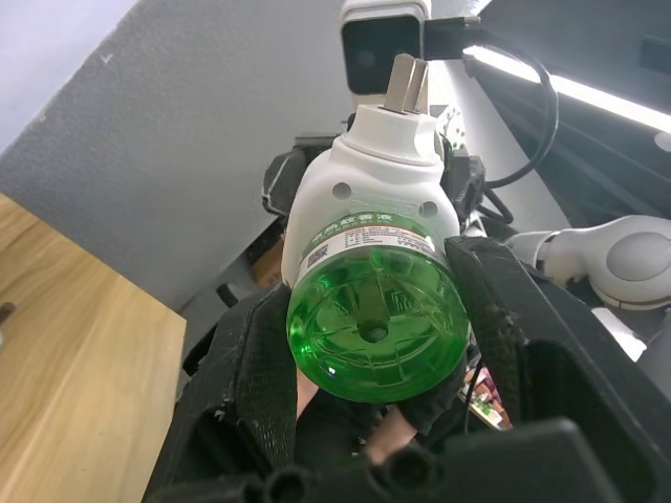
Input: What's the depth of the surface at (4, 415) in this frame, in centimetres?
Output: Around 26.7 centimetres.
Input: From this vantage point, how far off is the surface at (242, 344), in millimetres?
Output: 77 millimetres, roughly.
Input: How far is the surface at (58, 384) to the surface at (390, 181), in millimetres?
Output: Roughly 336 millimetres in a straight line.
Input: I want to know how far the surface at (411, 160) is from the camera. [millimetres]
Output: Its depth is about 113 millimetres.
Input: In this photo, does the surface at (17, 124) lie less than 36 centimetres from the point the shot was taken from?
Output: No
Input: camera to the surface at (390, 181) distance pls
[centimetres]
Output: Approximately 11.3 centimetres.
